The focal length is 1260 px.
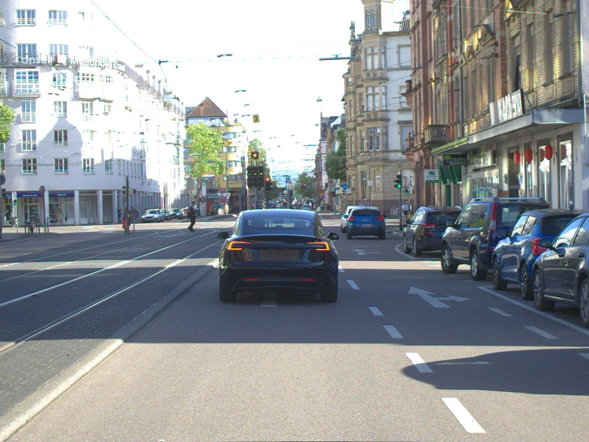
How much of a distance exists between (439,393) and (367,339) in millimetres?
4046

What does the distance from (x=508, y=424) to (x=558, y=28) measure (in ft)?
104

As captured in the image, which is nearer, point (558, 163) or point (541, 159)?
point (558, 163)

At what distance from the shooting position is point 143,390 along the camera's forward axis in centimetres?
1099

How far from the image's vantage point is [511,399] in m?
10.5

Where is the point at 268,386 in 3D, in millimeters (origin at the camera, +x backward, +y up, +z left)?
(-11115, -1448, 226)

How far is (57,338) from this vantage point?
1448 cm

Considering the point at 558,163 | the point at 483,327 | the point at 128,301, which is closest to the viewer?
the point at 483,327

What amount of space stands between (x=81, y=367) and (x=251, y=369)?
1.62m

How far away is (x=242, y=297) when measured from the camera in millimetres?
19075

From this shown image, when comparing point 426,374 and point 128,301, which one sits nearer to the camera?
point 426,374

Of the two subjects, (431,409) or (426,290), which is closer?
(431,409)

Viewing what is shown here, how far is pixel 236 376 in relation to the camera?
38.6ft

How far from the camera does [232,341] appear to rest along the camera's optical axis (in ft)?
47.5

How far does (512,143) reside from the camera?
4682 centimetres

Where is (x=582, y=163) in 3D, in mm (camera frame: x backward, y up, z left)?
(-36189, 1642, -8292)

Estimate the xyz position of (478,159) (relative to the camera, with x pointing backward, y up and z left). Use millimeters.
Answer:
(-56395, 2720, -8235)

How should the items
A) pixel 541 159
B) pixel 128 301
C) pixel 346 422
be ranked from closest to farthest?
pixel 346 422, pixel 128 301, pixel 541 159

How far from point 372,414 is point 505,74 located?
40.4 meters

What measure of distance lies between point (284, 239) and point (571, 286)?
4.18 meters

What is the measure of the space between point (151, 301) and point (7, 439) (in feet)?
34.9

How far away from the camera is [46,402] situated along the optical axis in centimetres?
1000

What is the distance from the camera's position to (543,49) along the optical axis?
139 feet
